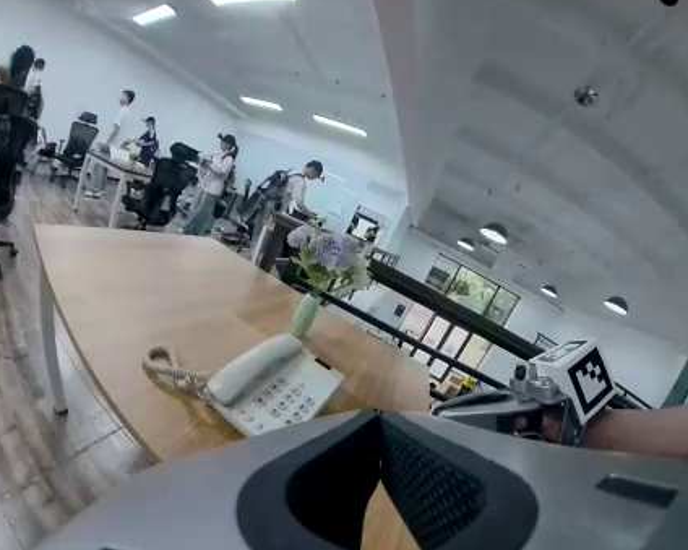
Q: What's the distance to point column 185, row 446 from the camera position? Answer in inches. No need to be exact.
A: 10 inches.
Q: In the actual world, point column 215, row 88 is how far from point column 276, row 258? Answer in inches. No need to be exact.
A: 223 inches.
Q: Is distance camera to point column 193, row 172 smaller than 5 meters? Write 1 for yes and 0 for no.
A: 1
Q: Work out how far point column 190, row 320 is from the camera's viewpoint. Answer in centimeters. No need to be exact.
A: 53 centimeters.
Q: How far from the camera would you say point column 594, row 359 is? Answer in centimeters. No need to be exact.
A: 16 centimeters.
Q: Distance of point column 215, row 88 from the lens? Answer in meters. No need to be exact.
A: 4.41 meters.
